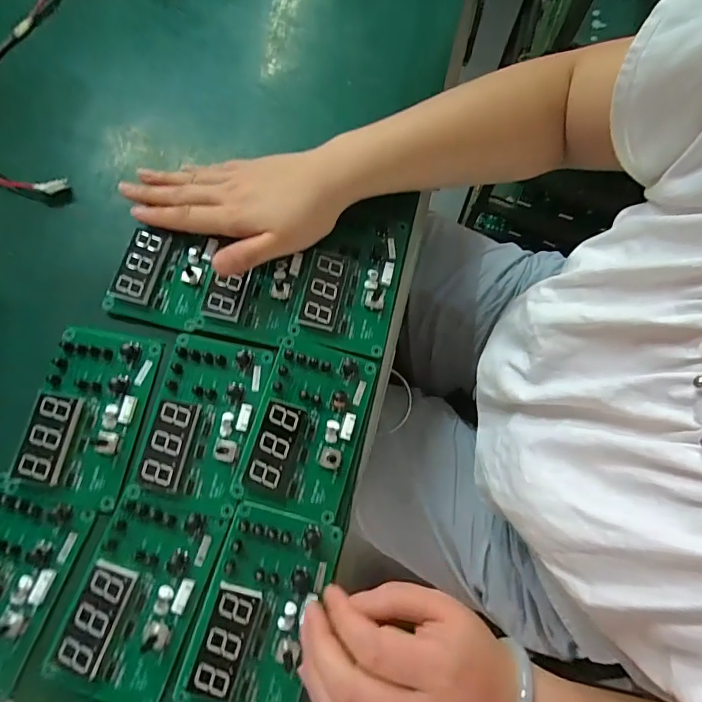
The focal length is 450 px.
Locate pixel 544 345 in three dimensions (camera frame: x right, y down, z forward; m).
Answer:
(0.137, -0.005, 0.313)

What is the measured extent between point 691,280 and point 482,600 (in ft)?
1.21

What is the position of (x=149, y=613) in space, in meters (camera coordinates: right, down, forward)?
(-0.131, 0.169, 0.306)

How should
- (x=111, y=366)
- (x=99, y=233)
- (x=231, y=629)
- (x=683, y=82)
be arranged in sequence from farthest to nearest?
(x=99, y=233) → (x=111, y=366) → (x=231, y=629) → (x=683, y=82)

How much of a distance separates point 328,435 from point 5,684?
0.25m

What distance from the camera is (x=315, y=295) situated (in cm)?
34.7

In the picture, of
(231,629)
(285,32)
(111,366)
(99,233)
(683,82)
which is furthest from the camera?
(99,233)

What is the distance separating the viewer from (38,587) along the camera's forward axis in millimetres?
309

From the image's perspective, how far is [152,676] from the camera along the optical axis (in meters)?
0.30

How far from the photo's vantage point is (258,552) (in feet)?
1.03

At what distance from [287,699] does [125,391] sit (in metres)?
0.23

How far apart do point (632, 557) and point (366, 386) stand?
19.0 cm

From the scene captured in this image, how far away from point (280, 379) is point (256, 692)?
200 millimetres

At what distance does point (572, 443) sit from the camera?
28.1 cm

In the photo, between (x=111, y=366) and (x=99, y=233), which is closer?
(x=111, y=366)

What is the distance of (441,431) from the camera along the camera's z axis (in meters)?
0.49

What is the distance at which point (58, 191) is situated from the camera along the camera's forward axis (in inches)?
14.61

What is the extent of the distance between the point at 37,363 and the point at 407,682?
1.212 ft

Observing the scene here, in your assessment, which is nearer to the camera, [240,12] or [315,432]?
[315,432]

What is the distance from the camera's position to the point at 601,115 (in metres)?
0.32

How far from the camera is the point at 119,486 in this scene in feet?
1.07

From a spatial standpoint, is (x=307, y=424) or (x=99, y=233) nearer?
(x=307, y=424)

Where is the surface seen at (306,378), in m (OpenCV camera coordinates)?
(-0.034, 0.020, 0.342)
